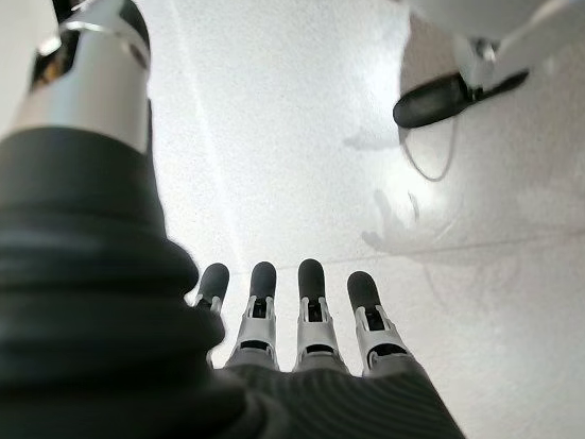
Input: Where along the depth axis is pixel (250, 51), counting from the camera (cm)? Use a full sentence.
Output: The range from the camera to pixel (250, 51) is 63.5 cm.
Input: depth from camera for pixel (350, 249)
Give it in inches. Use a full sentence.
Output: From the lens, pixel (350, 249) is about 25.9 in away.
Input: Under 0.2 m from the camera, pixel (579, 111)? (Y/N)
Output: N
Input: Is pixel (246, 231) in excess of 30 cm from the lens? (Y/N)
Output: Y
